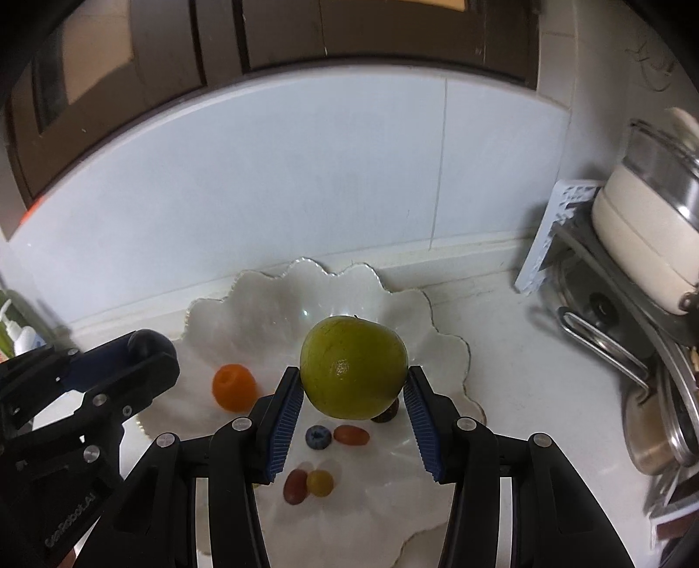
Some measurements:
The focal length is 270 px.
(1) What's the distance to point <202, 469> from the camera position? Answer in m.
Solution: About 0.061 meters
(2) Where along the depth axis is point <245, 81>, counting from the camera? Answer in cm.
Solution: About 18.0 centimeters
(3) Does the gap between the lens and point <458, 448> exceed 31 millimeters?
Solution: Yes
